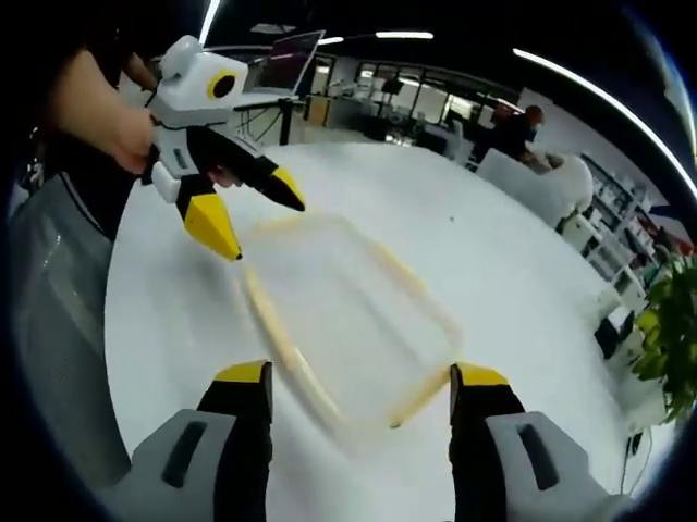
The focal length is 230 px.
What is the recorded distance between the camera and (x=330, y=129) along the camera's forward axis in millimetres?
4326

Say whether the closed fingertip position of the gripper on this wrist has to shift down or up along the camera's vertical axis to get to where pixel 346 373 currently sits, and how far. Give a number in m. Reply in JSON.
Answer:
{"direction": "down", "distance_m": 0.036}

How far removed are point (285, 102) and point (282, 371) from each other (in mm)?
690

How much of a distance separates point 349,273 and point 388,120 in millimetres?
5260

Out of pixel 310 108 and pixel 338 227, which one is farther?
pixel 310 108

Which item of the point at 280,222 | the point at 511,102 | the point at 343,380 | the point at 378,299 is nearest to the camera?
the point at 343,380

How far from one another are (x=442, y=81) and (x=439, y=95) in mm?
436

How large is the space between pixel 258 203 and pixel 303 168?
0.191 meters

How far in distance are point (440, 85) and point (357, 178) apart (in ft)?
17.881

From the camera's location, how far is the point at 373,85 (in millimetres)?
4208

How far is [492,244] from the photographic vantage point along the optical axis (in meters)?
0.407

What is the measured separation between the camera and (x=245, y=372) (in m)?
0.088

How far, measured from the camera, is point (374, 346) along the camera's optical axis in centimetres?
20.3

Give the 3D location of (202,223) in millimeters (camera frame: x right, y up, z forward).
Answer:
(-98, 26, 119)

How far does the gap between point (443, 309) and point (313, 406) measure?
0.179 m

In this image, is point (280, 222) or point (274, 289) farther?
point (280, 222)

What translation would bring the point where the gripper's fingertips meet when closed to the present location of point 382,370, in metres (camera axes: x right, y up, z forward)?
(0.011, -0.038, 0.059)

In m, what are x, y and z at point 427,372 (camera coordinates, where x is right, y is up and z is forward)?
(0.065, -0.101, 0.191)

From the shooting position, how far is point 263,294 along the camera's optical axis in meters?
0.219

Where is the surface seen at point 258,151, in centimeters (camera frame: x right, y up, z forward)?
(-9.6, 10.9, 19.0)

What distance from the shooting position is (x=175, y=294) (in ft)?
0.618

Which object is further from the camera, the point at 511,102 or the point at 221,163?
the point at 511,102

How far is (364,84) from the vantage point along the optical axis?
13.886 ft

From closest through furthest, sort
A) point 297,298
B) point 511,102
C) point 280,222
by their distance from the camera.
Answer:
point 297,298 → point 280,222 → point 511,102

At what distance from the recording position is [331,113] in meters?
4.267

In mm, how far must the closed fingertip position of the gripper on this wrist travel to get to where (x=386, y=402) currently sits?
70

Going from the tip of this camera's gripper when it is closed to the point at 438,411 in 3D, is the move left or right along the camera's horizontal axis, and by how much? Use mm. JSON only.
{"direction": "right", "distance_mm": 59}
